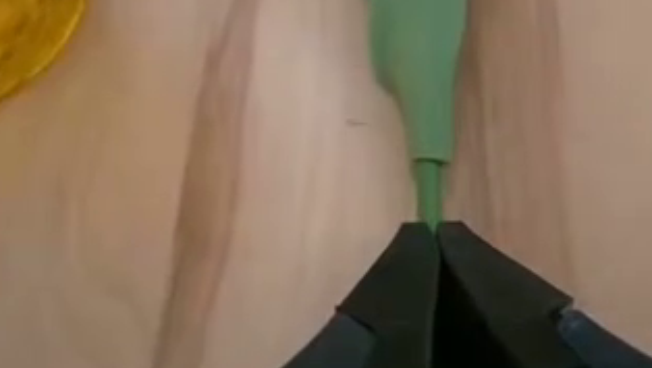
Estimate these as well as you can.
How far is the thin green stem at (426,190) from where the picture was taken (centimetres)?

Roughly 11.3 centimetres.

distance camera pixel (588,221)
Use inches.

Depth: 4.3 inches.

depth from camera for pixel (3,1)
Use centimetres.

Depth: 11.9 centimetres.

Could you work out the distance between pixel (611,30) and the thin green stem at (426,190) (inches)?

My estimate is 2.0 inches.

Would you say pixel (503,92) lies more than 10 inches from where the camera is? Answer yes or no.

no

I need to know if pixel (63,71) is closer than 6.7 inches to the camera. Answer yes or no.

yes

